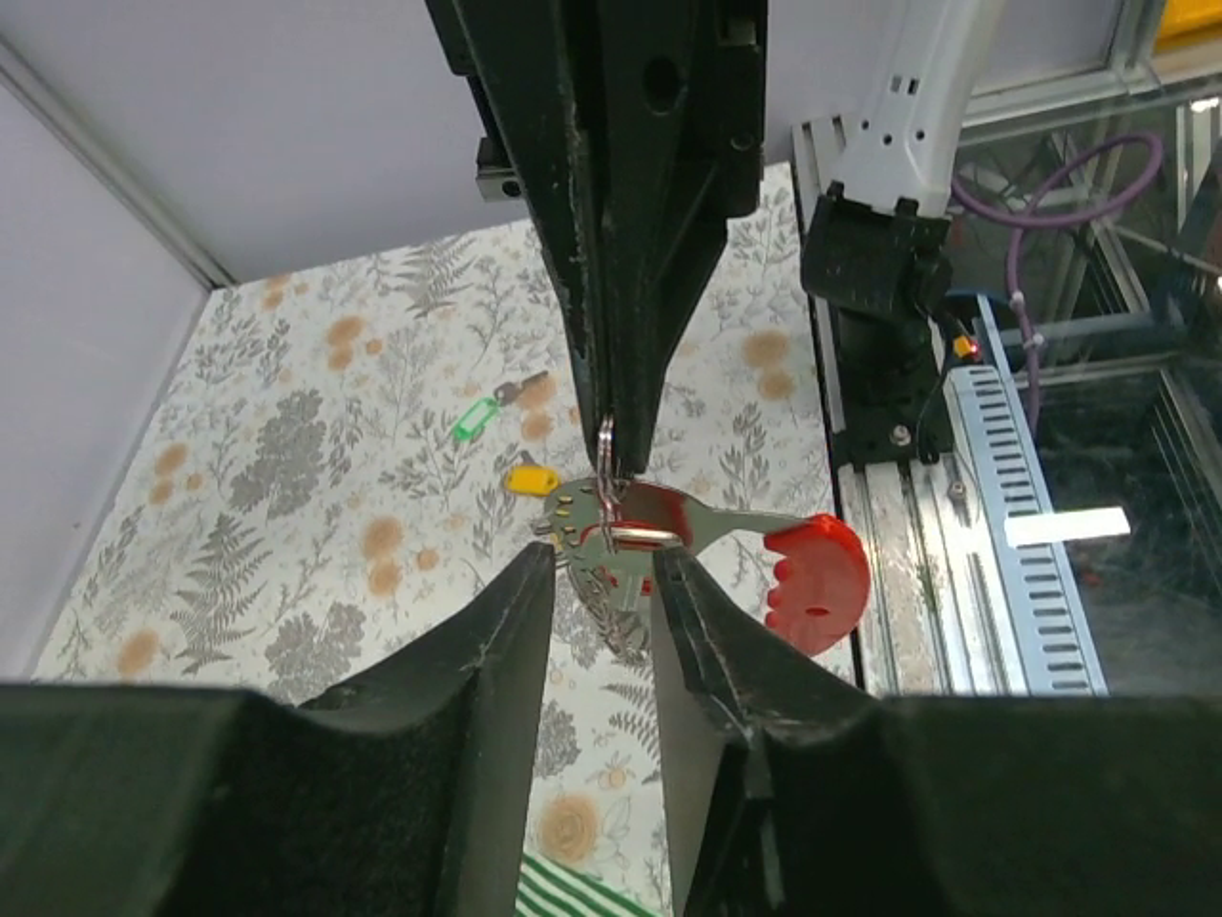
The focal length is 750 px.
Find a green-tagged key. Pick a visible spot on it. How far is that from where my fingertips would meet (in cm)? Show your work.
Where the fingertips would meet: at (597, 561), depth ≈ 14.9 cm
Green-tagged key: at (482, 411), depth ≈ 66.7 cm
Forward = object depth − fingertip depth = 66.7 − 14.9 = 51.8 cm
Right of the fingertips ≈ -11.6 cm
Down from the fingertips ≈ -7.0 cm
Distance = √(forward² + right² + down²) = √(51.8² + (-11.6)² + (-7.0)²) = 53.5 cm
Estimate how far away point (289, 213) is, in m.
0.87
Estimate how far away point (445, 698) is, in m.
0.07
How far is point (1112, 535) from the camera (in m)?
0.46
